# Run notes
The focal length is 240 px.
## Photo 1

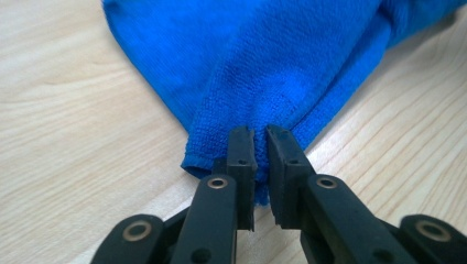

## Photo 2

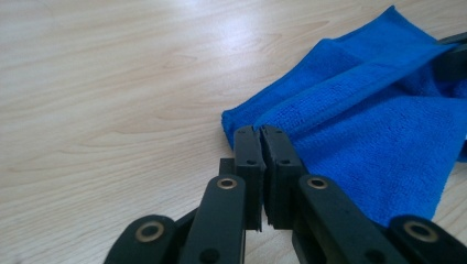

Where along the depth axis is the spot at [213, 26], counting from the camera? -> Around 255 millimeters.
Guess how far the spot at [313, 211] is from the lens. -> Around 60 millimeters.
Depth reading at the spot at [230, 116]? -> Around 181 millimeters.
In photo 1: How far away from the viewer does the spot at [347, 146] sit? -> Around 131 millimeters.
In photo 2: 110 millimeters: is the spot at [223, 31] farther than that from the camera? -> Yes.
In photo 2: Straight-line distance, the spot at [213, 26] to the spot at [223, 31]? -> Around 15 millimeters.
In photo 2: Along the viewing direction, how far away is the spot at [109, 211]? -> Around 138 millimeters.
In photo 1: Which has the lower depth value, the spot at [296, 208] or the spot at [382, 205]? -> The spot at [296, 208].
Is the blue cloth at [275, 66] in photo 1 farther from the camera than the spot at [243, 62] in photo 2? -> No.
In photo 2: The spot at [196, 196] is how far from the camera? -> Around 148 millimeters.
